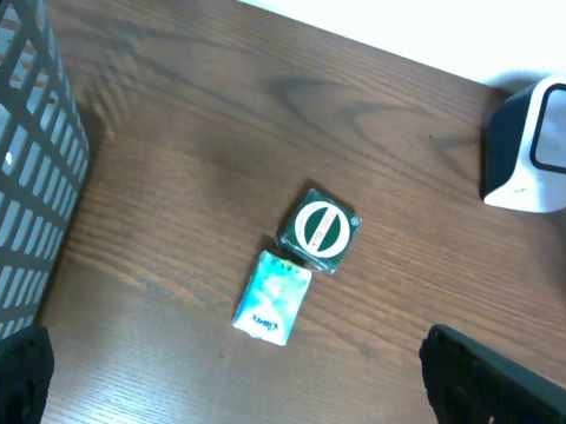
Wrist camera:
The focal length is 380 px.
Operator: Taking the teal pack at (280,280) as the fixed target, in which direction, right or left, must the white barcode scanner travel within the frame? Return JSON.
Robot: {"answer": "left"}
Operator: In the image, is the white barcode scanner down or up with respect to the teal pack? Return JSON.
Robot: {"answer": "up"}
Operator: If the gripper were moved 9 cm forward, would its fingertips pass beyond the teal pack? Return JSON.
Robot: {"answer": false}
